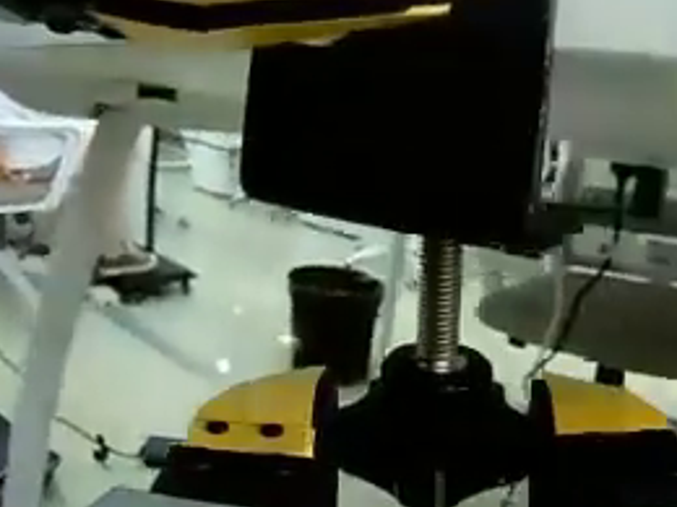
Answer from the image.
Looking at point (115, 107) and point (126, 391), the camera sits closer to point (115, 107).
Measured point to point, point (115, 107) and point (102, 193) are 11.1 cm apart.
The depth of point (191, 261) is 247.6 cm.
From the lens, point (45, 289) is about 65.8 cm away.
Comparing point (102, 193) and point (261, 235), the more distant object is point (261, 235).
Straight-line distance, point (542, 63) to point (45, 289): 73.5 cm.
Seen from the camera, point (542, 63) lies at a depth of 5.7 cm.
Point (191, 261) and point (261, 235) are 73.5 cm apart.
